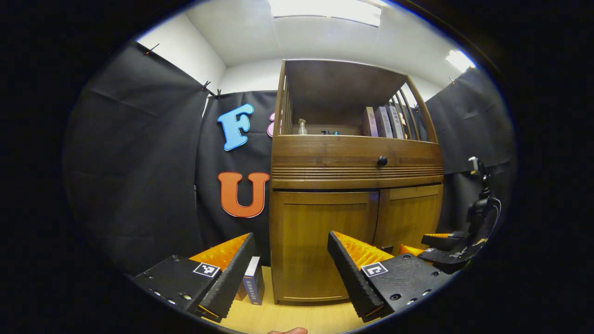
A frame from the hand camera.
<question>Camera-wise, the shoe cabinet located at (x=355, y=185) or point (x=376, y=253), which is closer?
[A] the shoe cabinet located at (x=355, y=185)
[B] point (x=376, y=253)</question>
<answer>B</answer>
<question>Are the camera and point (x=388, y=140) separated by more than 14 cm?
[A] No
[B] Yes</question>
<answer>B</answer>
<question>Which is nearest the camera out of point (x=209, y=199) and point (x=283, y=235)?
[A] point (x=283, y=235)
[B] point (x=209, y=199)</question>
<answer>A</answer>
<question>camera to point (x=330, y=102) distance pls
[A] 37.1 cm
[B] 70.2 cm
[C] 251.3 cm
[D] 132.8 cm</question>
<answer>B</answer>
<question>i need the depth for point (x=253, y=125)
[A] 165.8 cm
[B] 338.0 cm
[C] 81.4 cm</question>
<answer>C</answer>
